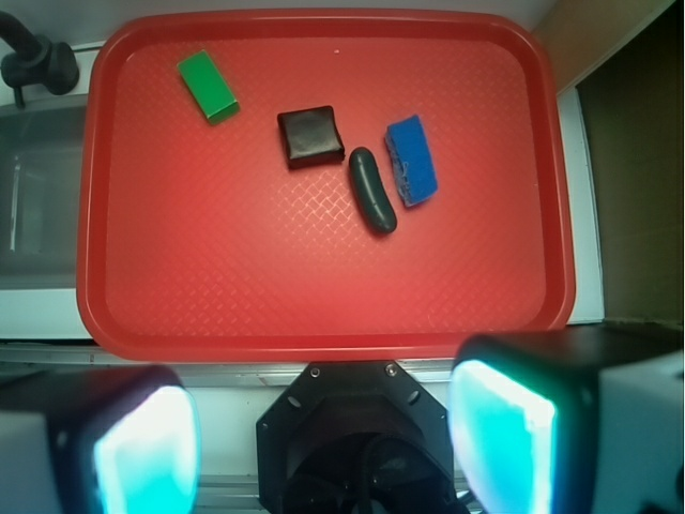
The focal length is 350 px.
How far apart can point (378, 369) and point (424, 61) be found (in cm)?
27.0

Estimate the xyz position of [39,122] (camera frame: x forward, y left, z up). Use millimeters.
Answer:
(306, 268, 131)

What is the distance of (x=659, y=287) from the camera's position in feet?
0.828

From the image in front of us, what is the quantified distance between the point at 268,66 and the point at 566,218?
0.289 meters

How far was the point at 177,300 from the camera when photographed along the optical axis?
11.35 inches

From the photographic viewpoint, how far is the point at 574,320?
0.303m

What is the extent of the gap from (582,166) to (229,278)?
0.336 meters

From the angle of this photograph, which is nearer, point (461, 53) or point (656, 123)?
point (656, 123)

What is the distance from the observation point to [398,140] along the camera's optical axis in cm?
28.1

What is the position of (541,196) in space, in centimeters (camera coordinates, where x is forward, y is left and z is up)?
(30.1, -18.9, 5.8)

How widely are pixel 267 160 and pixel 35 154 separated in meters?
0.218

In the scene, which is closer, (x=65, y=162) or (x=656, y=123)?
(x=656, y=123)

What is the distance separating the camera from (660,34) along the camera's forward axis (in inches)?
8.53

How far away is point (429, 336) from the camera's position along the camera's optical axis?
11.33 inches

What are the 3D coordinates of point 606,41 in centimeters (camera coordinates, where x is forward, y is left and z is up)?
(23.6, -21.1, 16.6)

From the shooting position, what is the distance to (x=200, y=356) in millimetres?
278

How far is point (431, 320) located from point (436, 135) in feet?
0.522

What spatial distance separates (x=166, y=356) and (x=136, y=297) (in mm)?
56

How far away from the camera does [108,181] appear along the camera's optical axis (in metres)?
0.295

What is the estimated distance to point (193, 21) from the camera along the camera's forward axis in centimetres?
29.6
